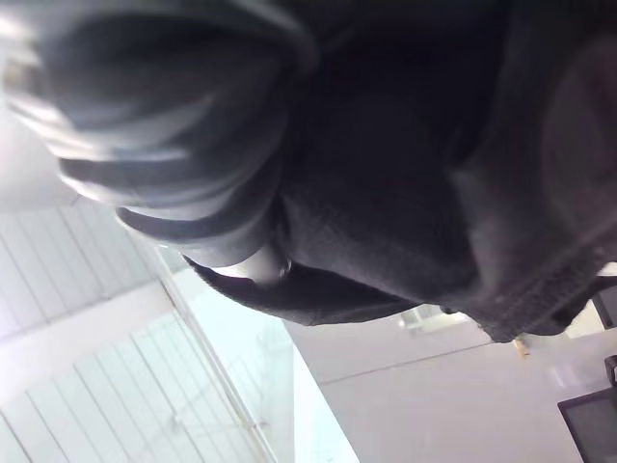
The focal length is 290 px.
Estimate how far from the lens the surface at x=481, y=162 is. Around 8.7 cm.
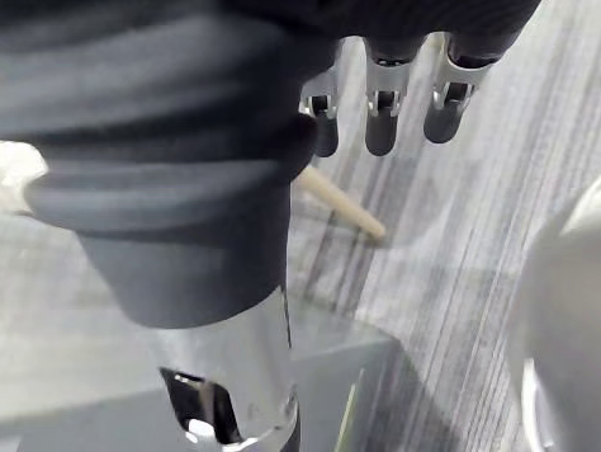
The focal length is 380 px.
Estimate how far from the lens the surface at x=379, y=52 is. Around 13.0 cm.
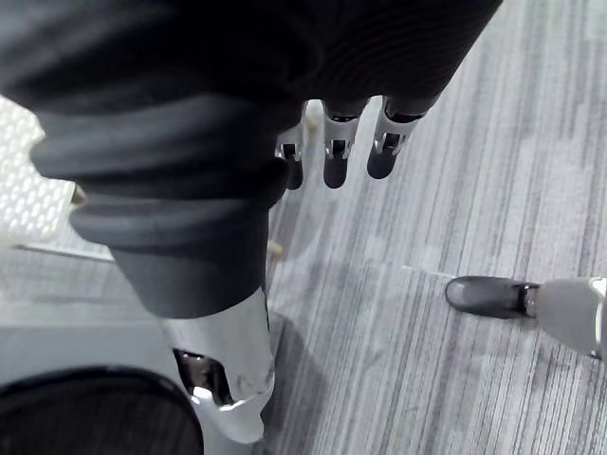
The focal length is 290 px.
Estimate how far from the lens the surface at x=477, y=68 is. Around 62.9 cm.
